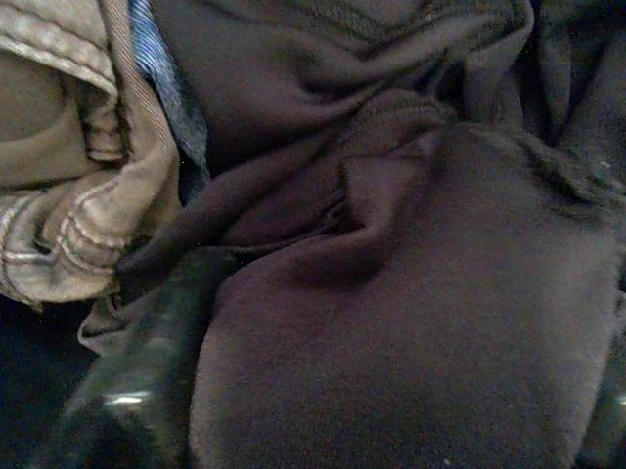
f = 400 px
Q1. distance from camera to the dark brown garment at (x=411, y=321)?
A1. 5.7 cm

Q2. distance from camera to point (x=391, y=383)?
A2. 5.5 cm

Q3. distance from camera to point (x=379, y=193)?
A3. 7.2 cm

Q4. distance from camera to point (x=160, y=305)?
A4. 6.8 cm

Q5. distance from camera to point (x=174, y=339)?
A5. 6.1 cm

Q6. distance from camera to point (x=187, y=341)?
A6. 6.2 cm

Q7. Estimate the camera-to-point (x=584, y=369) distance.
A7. 5.6 cm

